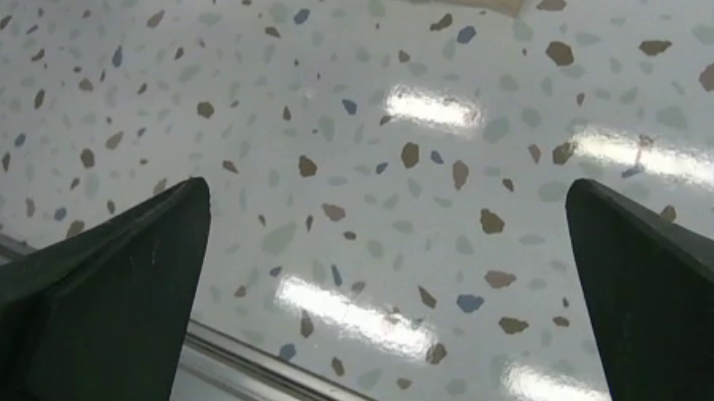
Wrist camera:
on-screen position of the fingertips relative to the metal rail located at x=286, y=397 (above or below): above
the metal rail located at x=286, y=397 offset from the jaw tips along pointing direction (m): 0.054
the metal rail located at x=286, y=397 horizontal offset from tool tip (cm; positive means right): -7.8
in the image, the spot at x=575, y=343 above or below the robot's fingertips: below
